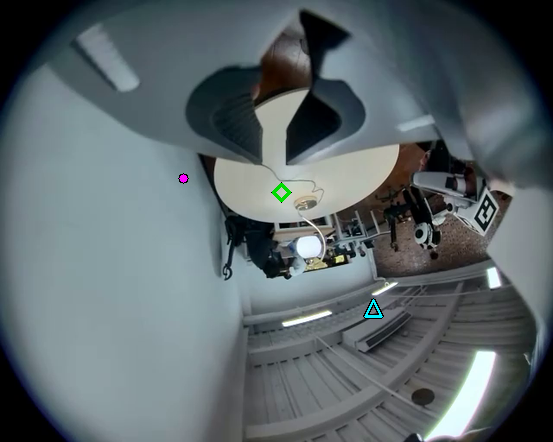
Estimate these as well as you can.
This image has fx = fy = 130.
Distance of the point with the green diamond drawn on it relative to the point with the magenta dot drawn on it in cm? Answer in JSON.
{"estimate_cm": 70.0}
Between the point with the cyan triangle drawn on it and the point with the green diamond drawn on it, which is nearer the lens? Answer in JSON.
{"estimate": "point with the green diamond drawn on it"}
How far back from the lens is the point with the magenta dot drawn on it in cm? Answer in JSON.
{"estimate_cm": 78.6}
